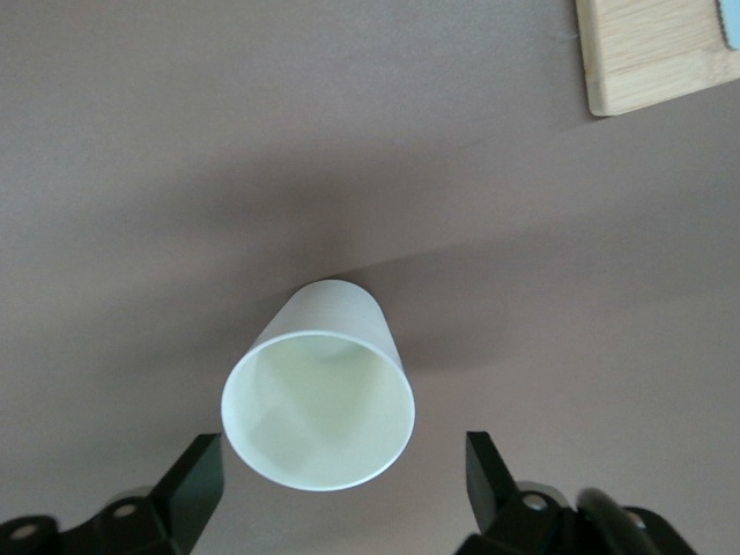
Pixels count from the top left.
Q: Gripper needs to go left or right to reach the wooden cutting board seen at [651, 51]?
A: Right.
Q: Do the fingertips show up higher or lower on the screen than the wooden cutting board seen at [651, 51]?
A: In the picture, the fingertips appear lower than the wooden cutting board seen at [651, 51].
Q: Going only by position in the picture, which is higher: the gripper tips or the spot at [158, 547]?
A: The gripper tips are higher in the picture.
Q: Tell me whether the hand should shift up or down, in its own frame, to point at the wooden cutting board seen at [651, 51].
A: Move the gripper up.
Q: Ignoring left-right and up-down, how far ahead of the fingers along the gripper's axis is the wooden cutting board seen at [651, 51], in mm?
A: About 43 mm along the axis.
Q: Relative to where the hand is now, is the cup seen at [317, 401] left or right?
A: It's left for the cup seen at [317, 401].
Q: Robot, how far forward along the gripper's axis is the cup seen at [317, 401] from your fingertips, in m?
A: Approximately 0.062 m.
